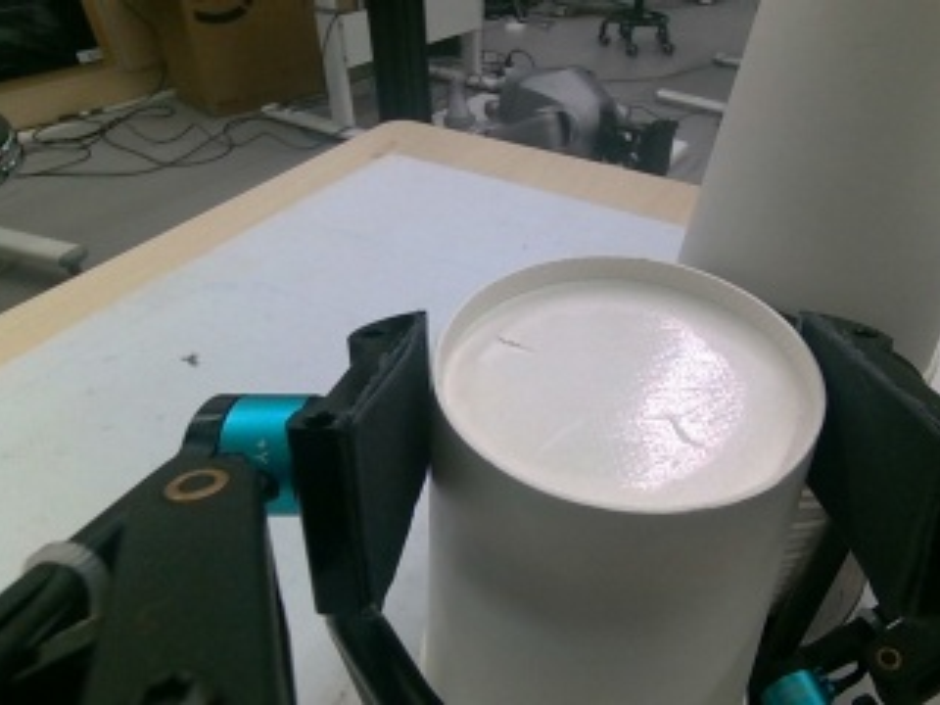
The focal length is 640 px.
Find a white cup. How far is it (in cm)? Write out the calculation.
Pixel: (630, 383)
Edges: (434, 477), (798, 492)
Size in pixels = sqrt((798 - 434)**2 + (492 - 477)**2) = 364 px
True size ~ 4.8 cm
Distance from the camera = focal length * true size / size in pixels = 640 * 4.8 / 364 = 8.4 cm
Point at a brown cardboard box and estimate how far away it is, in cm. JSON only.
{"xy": [242, 54], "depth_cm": 217.2}
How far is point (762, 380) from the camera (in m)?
0.092
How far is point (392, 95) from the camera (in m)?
1.264
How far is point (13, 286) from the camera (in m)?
1.406
